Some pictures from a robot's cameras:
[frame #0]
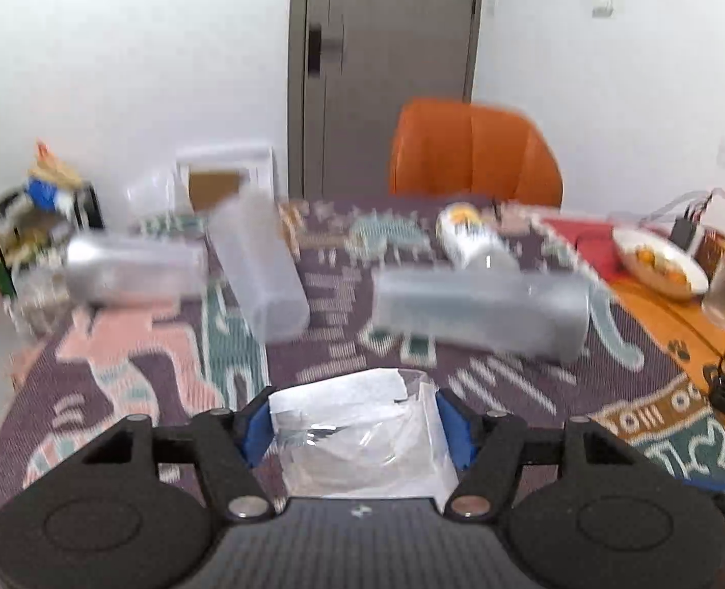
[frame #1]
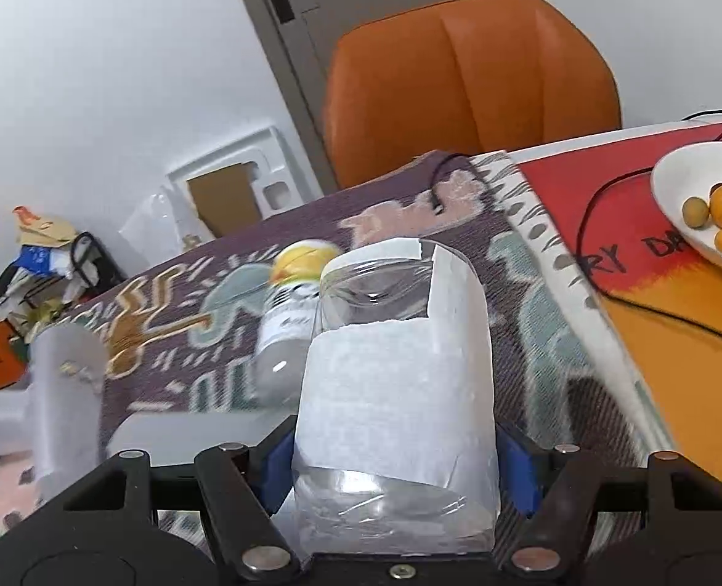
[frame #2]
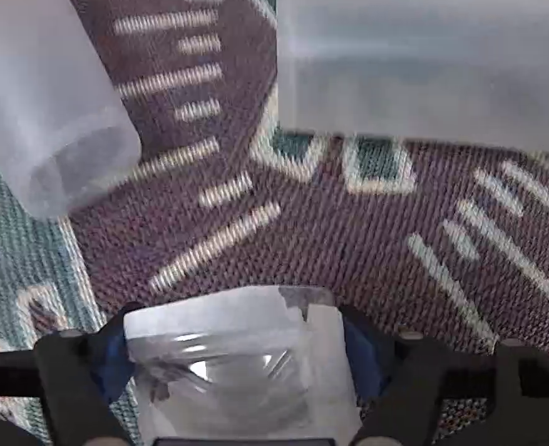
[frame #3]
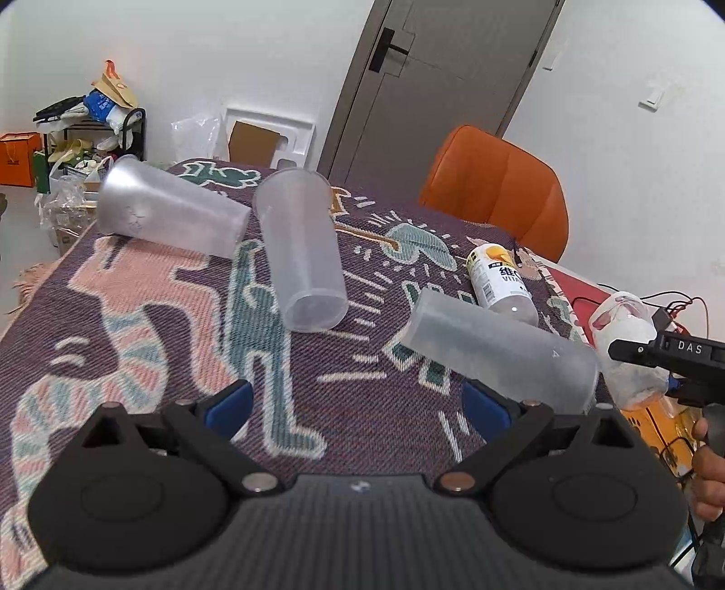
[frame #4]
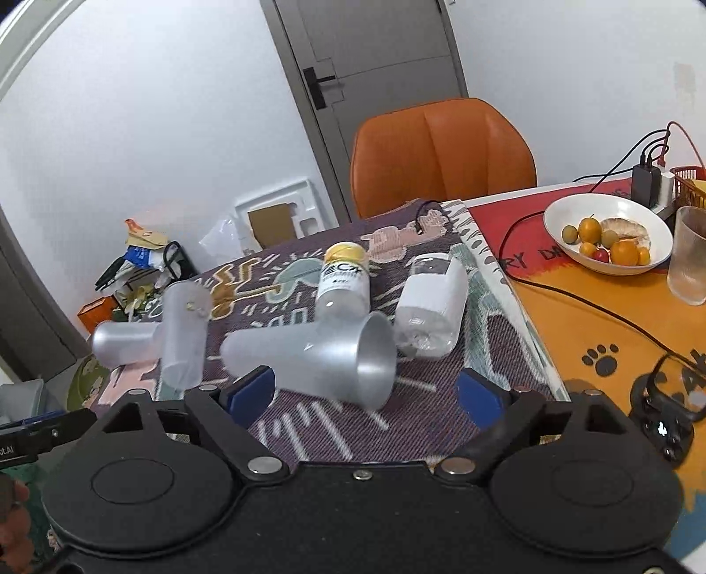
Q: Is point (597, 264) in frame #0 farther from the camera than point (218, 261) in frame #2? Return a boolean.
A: True
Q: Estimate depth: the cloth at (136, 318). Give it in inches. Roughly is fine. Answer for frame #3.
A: 9
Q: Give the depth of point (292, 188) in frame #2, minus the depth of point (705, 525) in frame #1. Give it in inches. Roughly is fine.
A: 6
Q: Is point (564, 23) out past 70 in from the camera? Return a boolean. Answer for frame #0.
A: False
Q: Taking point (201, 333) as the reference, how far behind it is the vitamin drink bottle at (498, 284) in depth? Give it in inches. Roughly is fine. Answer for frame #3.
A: 4
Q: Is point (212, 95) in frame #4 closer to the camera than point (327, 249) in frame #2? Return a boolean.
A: False
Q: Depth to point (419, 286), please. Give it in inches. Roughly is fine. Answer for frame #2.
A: 7
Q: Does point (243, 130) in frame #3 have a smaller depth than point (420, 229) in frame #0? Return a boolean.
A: False
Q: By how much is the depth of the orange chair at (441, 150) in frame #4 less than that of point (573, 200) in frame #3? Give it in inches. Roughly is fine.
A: 11
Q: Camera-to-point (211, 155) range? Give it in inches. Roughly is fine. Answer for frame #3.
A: 52
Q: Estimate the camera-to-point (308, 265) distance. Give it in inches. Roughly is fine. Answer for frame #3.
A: 10
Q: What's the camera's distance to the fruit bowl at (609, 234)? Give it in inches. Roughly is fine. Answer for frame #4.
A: 14
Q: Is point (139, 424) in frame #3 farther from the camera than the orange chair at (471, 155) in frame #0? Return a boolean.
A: False
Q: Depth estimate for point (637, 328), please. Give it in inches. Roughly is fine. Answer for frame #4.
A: 10
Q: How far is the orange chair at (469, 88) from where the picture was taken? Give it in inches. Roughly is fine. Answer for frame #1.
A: 27
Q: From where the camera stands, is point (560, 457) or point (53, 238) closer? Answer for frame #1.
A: point (560, 457)
